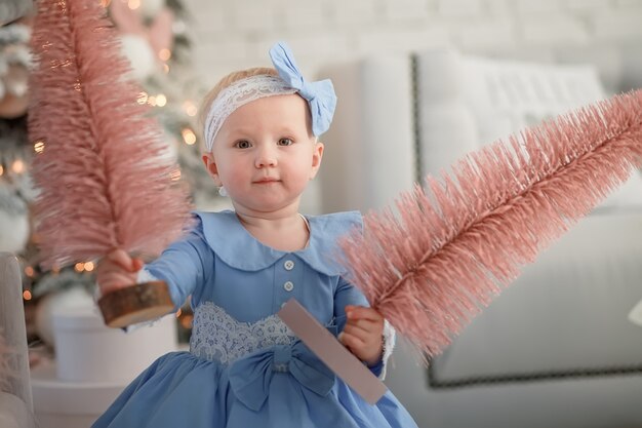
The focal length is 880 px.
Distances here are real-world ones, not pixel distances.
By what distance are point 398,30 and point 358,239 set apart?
2.53m

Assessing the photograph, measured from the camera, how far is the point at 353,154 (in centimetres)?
173

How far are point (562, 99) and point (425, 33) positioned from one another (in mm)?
1161

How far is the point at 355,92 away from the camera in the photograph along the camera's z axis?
1.72 meters

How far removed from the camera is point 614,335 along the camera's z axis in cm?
163

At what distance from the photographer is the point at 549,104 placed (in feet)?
6.91

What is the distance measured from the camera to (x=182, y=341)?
8.56ft

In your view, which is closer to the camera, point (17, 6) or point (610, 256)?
point (610, 256)

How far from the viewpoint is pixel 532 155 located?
78 centimetres

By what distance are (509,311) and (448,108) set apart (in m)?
0.41

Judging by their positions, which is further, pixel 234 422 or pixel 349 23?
pixel 349 23

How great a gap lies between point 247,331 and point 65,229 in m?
0.32

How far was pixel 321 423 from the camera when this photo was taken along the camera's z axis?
865 mm

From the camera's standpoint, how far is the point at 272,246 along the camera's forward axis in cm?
96

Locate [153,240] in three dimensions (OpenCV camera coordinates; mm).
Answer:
(-128, 20, 671)

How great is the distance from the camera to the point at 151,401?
0.92 meters

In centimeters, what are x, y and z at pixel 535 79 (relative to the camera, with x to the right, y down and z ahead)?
(53, -33, 216)

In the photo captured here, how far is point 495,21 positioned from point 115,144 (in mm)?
2746

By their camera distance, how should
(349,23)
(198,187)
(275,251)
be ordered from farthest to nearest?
(349,23), (198,187), (275,251)

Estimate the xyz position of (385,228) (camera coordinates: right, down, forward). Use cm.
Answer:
(6, 1, 77)

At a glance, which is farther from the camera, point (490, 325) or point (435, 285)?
point (490, 325)

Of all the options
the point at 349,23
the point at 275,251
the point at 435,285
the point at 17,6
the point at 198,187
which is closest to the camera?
the point at 435,285

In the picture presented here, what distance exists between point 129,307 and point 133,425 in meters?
0.28
